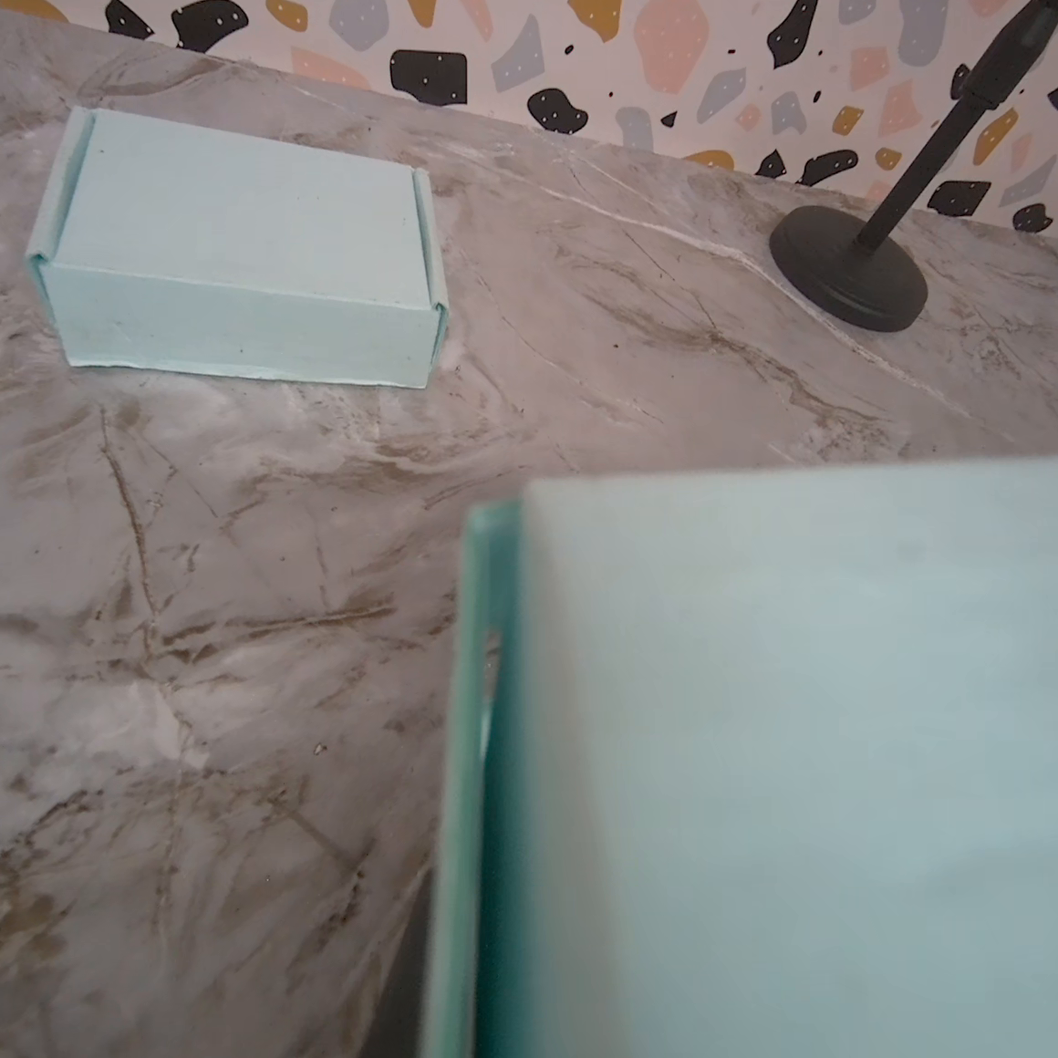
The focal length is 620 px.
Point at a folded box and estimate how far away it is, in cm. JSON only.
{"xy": [239, 255], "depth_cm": 24.6}
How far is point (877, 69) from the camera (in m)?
0.482
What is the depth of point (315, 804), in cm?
19.1
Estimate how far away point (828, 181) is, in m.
0.545
